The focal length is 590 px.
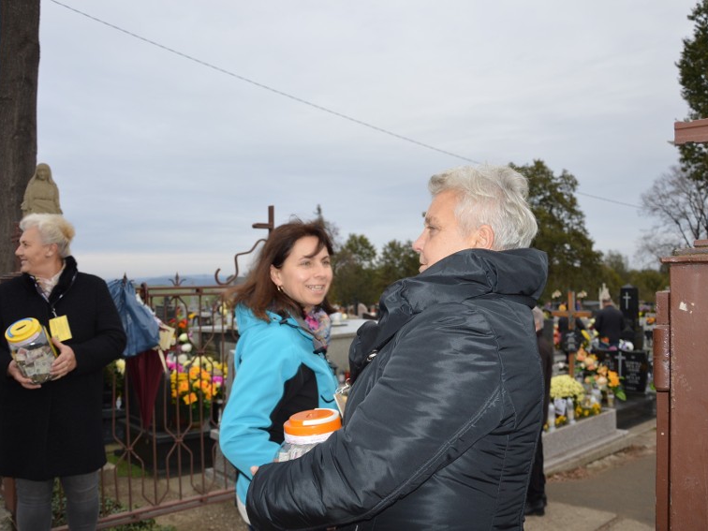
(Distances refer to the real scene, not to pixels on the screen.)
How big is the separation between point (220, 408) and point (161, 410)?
0.61m

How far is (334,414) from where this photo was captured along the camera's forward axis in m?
1.53

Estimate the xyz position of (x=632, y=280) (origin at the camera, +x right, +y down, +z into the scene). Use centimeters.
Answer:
(2119, 114, 4479)

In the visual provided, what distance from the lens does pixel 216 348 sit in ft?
27.4

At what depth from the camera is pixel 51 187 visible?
4434mm

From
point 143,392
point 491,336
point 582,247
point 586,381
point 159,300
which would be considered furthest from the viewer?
point 582,247

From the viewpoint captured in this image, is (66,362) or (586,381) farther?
(586,381)

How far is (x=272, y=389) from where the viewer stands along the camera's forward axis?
191 cm

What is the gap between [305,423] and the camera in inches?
57.5

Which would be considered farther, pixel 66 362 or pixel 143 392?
pixel 143 392

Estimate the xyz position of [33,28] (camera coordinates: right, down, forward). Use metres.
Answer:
(-3.23, -2.39, 5.90)

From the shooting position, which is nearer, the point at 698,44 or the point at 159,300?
the point at 159,300

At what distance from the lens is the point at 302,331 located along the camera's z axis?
210 centimetres

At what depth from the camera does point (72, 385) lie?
9.74 feet

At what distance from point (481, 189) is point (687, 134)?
0.87m

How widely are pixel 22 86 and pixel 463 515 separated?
6.19 m

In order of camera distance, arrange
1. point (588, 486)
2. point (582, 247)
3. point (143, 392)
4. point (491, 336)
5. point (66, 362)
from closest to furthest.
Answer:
point (491, 336) < point (66, 362) < point (143, 392) < point (588, 486) < point (582, 247)

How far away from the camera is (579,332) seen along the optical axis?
31.0 feet

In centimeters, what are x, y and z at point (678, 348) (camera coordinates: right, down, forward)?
(100, 26, 181)

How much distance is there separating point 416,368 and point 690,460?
111cm

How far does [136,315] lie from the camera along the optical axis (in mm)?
3759

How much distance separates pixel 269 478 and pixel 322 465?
6.2 inches

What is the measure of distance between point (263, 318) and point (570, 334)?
7089 mm
